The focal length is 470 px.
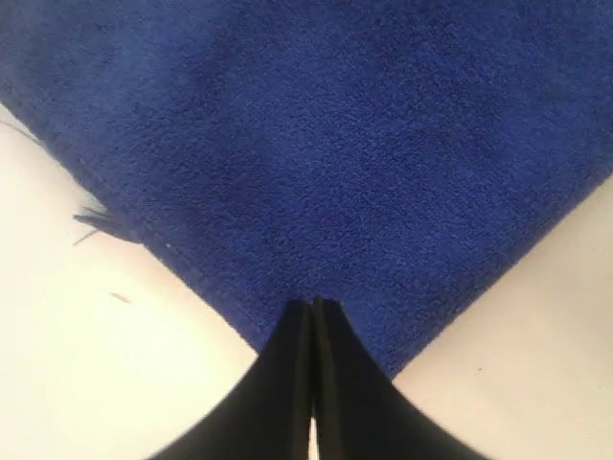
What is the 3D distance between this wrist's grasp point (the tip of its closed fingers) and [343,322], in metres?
0.021

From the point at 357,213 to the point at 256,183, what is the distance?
0.033m

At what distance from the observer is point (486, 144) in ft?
0.492

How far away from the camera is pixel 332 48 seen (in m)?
0.151

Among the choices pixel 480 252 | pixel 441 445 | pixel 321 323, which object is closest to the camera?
pixel 441 445

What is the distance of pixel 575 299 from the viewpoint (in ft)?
0.538

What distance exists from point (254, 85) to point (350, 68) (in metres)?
0.031

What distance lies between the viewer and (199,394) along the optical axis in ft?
0.543

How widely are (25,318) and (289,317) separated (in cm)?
11.0

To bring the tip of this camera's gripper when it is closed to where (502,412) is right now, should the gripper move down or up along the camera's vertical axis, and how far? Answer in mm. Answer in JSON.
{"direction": "down", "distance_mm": 40}

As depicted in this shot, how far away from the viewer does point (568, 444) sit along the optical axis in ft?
0.555

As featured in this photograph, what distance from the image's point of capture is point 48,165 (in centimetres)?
15.7

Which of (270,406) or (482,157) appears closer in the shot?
(270,406)

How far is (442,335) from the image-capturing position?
0.164 m

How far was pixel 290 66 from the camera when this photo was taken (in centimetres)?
15.0

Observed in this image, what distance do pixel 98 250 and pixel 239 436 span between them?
11.6 cm

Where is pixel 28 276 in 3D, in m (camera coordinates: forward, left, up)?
(0.161, 0.093, -0.023)

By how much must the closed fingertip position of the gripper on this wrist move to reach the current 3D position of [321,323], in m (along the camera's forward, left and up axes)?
(-0.019, -0.002, 0.008)

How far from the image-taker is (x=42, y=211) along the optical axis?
159mm

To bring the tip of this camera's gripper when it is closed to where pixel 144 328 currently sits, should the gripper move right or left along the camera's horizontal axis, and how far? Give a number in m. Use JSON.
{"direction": "left", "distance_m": 0.057}

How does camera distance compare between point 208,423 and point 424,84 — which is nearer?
point 208,423

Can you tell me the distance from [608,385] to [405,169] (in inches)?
4.23

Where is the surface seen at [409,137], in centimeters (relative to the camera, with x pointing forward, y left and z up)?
(15.0, -3.3, 2.3)

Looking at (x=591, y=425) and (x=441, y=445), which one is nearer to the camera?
(x=441, y=445)

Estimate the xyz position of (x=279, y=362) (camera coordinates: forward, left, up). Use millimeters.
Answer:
(85, 5, -28)

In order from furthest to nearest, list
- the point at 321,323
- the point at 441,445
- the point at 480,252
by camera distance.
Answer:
the point at 480,252, the point at 321,323, the point at 441,445

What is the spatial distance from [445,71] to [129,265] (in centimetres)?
12.3
